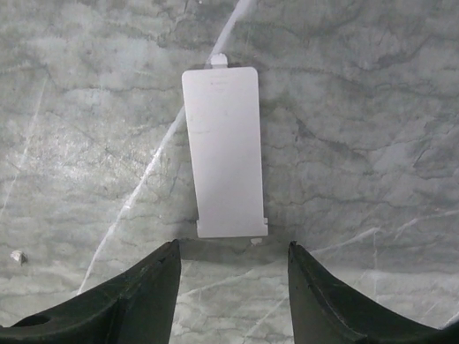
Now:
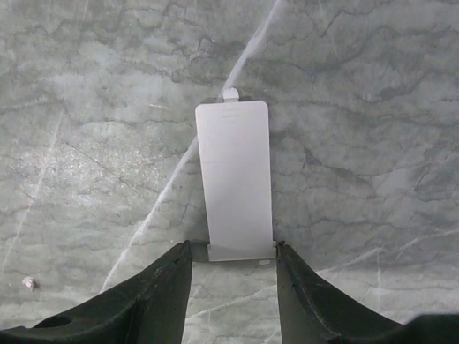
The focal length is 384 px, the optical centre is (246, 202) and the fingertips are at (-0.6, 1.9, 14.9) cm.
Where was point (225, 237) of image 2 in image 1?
[214, 213]
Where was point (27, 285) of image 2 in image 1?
[16, 259]
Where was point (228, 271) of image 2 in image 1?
[218, 248]
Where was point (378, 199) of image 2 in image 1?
[375, 176]
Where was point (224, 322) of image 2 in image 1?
[215, 302]
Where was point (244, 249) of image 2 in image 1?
[235, 226]
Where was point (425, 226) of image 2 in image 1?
[424, 205]
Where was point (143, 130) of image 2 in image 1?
[129, 98]
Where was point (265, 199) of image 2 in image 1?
[255, 174]
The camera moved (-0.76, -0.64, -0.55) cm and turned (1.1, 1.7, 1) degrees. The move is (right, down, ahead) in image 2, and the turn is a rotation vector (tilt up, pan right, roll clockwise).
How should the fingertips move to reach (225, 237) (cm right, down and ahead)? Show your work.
Same point in image 1: (214, 213)
Lens distortion: small
With the camera's turn undone = (214, 213) rotated by (-1.1, -1.7, -1) degrees = (203, 221)
Shift in x = 203 − 225 = -22 px
Pixels from centre = 203 − 246 = -43 px
Depth = (focal length × move right − pixels from centre × move ahead) ÷ shift = (384 × (-0.76) − (-43) × (-0.55)) ÷ (-22) = (-291.84 − 23.65) ÷ (-22) = -315.49 ÷ (-22) = 14.3 cm
Right of the camera = (x − centre x) × depth ÷ focal length = (225 − 246) × 14.3 ÷ 384 = -0.8 cm
Down from the camera = (y − centre y) × depth ÷ focal length = (237 − 202) × 14.3 ÷ 384 = 1.3 cm
From the fingertips = (right, down, depth) − fingertips = (-0.8, 1.3, 14.3) − (-0.6, 1.9, 14.9) = (-0.2, -0.6, -0.6) cm
Between the fingers? yes
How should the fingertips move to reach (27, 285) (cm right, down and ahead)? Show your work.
Same point in image 1: (16, 259)
Lens distortion: small
With the camera's turn undone = (16, 259) rotated by (-1.1, -1.7, -1) degrees = (1, 272)
Shift in x = 1 − 27 = -26 px
Pixels from centre = 1 − 246 = -245 px
Depth = (focal length × move right − pixels from centre × move ahead) ÷ shift = (384 × (-0.76) − (-245) × (-0.55)) ÷ (-26) = (-291.84 − 134.75) ÷ (-26) = -426.59 ÷ (-26) = 16.4 cm
Right of the camera ≈ -9.5 cm
Down from the camera ≈ 3.6 cm
From the fingertips = (right, down, depth) − fingertips = (-9.5, 3.6, 16.4) − (-0.6, 1.9, 14.9) = (-8.9, 1.7, 1.5) cm
Between the fingers? no
